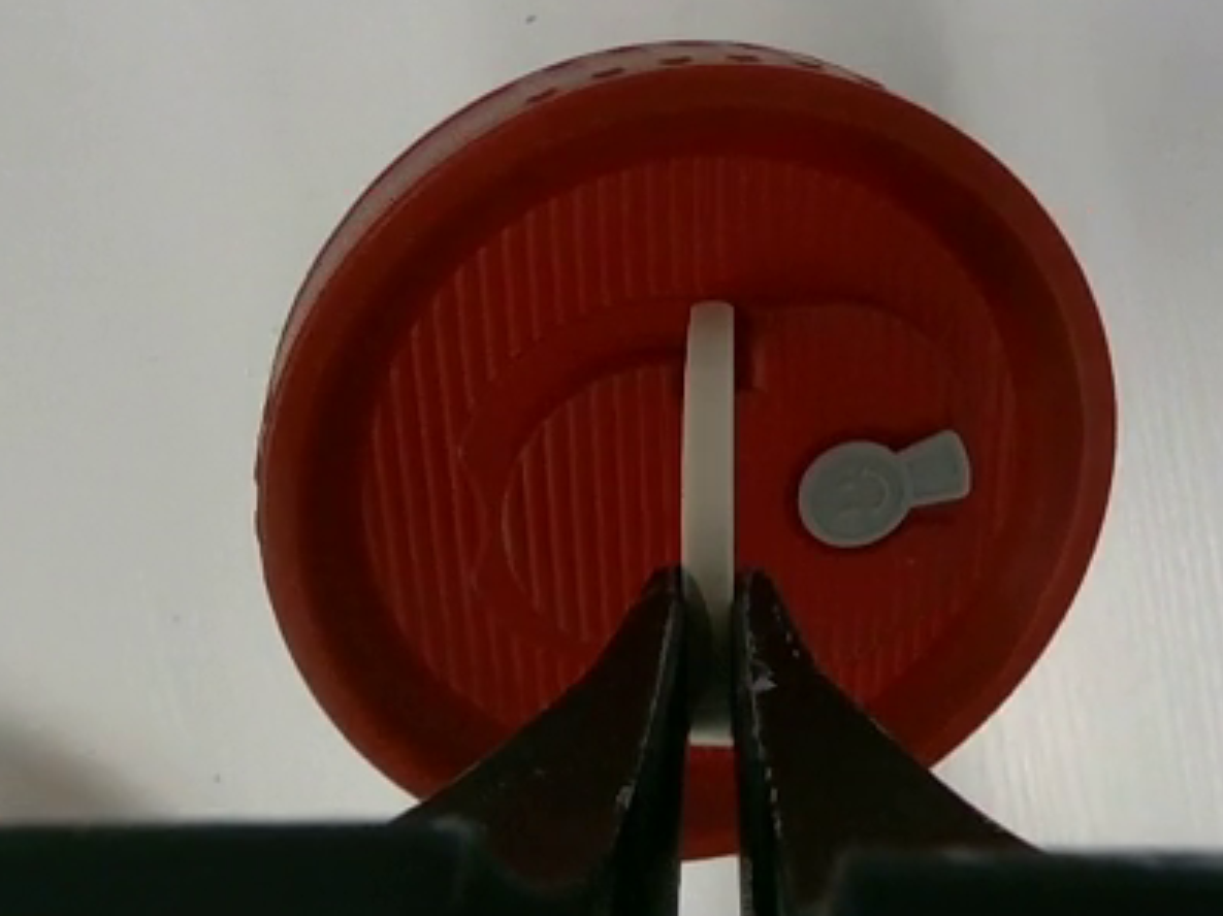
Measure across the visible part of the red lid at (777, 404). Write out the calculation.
Physical span ≈ 10.6 cm
Edges: (261, 436), (1108, 385)
Apparent span = √((1108 - 261)² + (436 - 385)²) = 849 px
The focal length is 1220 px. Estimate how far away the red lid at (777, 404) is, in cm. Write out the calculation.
Depth = focal length · physical span / apparent span = 1220 · 10.6 / 849 = 15.2 cm
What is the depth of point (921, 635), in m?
0.170
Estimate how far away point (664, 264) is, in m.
0.149
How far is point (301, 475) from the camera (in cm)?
15.0
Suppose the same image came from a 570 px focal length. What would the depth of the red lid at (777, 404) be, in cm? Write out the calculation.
Depth = focal length · physical span / apparent span = 570 · 10.6 / 849 = 7.1 cm
